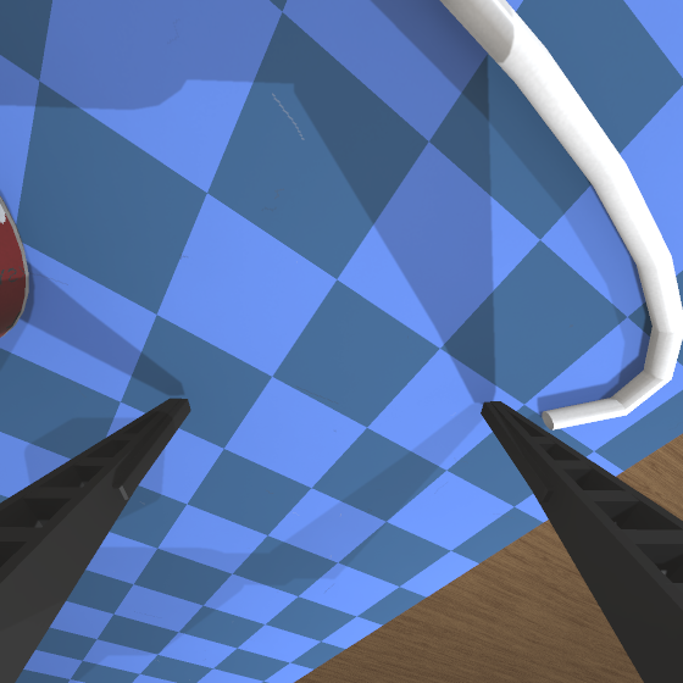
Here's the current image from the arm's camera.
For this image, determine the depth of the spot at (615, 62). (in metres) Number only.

0.063

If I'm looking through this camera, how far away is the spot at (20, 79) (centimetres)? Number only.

6.5

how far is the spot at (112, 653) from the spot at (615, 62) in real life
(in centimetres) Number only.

37.5

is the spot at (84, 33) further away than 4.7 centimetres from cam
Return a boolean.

true

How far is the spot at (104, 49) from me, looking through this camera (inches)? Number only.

2.5

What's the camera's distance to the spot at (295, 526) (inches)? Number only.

5.3

